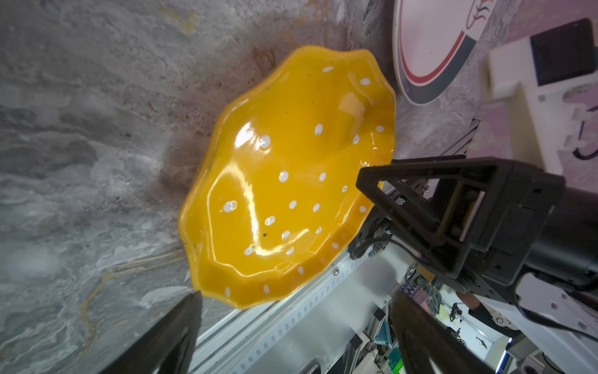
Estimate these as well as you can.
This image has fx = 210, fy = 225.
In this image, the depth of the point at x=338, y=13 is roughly 0.133 meters.
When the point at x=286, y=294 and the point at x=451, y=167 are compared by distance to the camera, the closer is the point at x=451, y=167.
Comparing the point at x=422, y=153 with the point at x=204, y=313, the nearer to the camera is the point at x=204, y=313.
